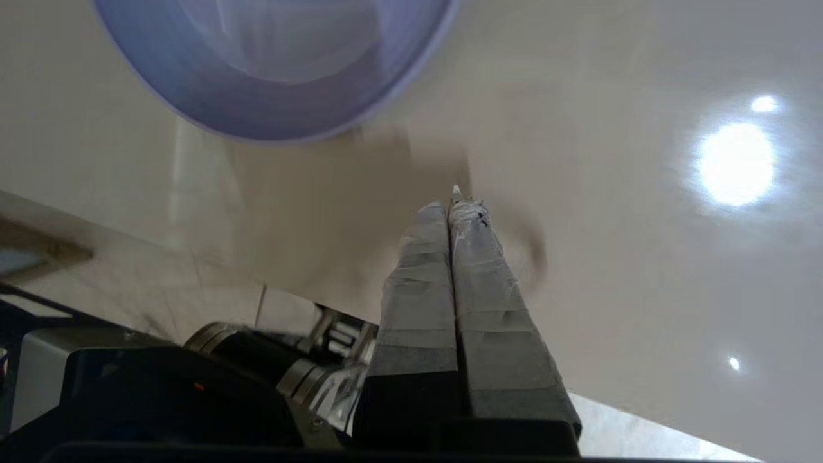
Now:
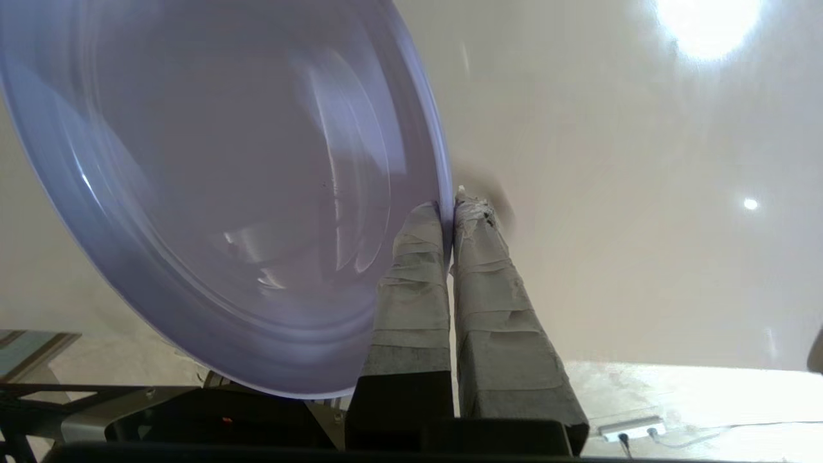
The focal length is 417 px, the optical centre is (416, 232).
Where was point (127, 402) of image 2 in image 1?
[101, 335]
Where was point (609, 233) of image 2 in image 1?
[727, 261]
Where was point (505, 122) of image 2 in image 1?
[664, 113]
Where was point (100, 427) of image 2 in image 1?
[65, 351]
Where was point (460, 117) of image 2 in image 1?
[621, 96]
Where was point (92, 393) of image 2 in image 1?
[68, 316]
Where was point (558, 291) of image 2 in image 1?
[649, 314]
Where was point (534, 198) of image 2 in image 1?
[664, 202]
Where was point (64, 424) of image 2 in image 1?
[28, 337]
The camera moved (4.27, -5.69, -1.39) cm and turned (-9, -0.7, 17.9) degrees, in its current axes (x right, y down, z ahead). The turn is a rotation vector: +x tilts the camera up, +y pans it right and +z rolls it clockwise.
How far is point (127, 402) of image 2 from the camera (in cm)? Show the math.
Same point in image 1: (101, 335)
Lens distortion: small
With the camera's turn undone = (101, 335) rotated by (9, 0.7, -17.9) degrees = (156, 354)
Shift in y = 354 - 402 = -48 px
Pixels from centre = 354 - 232 = 122 px
Depth = (focal length * move down - pixels from centre * move ahead) / shift = (417 * (-5.69) - 122 * (-1.39)) / (-48) = (-2372.73 - (-169.58)) / (-48) = -2203.15 / (-48) = 45.9 cm
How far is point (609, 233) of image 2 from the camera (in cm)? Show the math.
Same point in image 1: (727, 261)
Lens distortion: small
With the camera's turn undone = (727, 261) rotated by (9, 0.7, -17.9) degrees = (725, 95)
Shift in y = 95 - 233 = -138 px
Pixels from centre = 95 - 232 = -137 px
Depth = (focal length * move down - pixels from centre * move ahead) / shift = (417 * (-5.69) - (-137) * (-1.39)) / (-138) = (-2372.73 - 190.43) / (-138) = -2563.16 / (-138) = 18.6 cm
